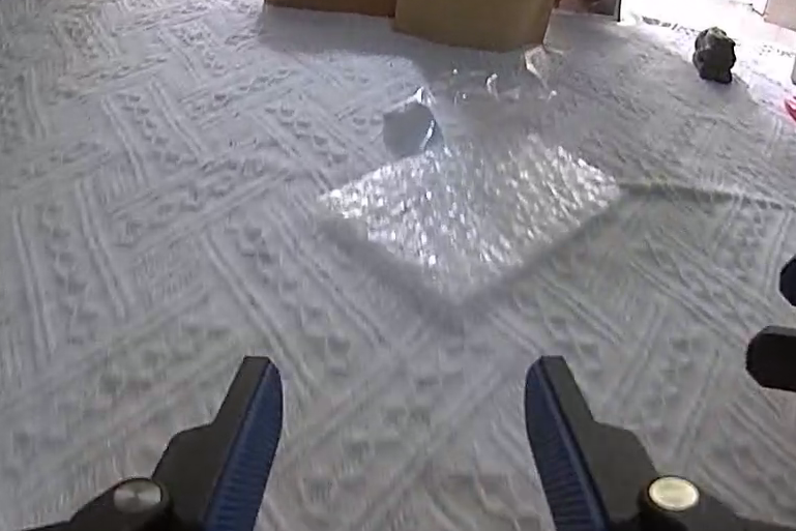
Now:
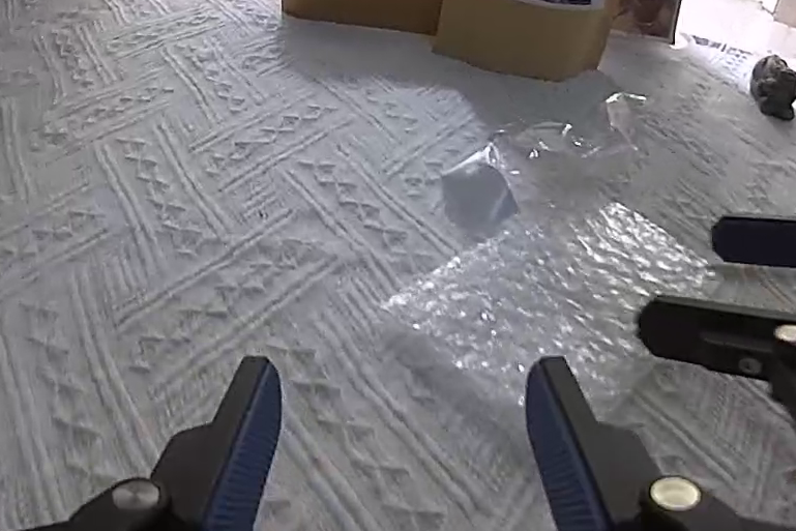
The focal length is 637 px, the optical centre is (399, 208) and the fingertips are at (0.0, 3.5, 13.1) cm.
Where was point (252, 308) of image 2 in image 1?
[217, 203]
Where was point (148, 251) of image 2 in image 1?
[138, 166]
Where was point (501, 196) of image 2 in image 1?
[429, 128]
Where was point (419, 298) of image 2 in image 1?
[348, 193]
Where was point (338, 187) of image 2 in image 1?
[296, 125]
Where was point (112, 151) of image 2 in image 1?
[113, 102]
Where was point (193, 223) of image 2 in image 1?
[175, 148]
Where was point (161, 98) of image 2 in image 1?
[157, 66]
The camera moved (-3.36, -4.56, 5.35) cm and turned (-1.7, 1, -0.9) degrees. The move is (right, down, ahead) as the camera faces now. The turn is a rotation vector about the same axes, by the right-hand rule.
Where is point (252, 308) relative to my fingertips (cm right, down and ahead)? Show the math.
Same point in image 1: (217, 203)
Lens distortion: small
Corrected for the turn = (217, 203) rotated by (1.7, -1, 0.9) degrees = (205, 181)
Disparity in y = 181 - 308 = -127 px
Pixels from centre = 181 - 208 = -27 px
Depth = (focal length × move down - pixels from centre × move ahead) / disparity = (637 × (-4.56) - (-27) × 5.35) / (-127) = (-2904.72 - (-144.45)) / (-127) = -2760.27 / (-127) = 21.7 cm
Right of the camera ≈ -5.2 cm
Down from the camera ≈ 3.5 cm
Offset = (right, down, depth) - fingertips = (-5.2, 3.5, 21.7) - (0.0, 3.5, 13.1) = (-5.2, 0.0, 8.6) cm
Between the fingers? no
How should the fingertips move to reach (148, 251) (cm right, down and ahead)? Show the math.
Same point in image 1: (138, 166)
Lens distortion: large, but it mostly cancels out here
Corrected for the turn = (138, 166) rotated by (1.7, -1, 0.9) degrees = (125, 142)
Disparity in y = 142 - 251 = -109 px
Pixels from centre = 142 - 208 = -66 px
Depth = (focal length × move down - pixels from centre × move ahead) / disparity = (637 × (-4.56) - (-66) × 5.35) / (-109) = (-2904.72 - (-353.1)) / (-109) = -2551.62 / (-109) = 23.4 cm
Right of the camera ≈ -9.8 cm
Down from the camera ≈ 1.7 cm
Offset = (right, down, depth) - fingertips = (-9.8, 1.7, 23.4) - (0.0, 3.5, 13.1) = (-9.8, -1.8, 10.3) cm
Between the fingers? no
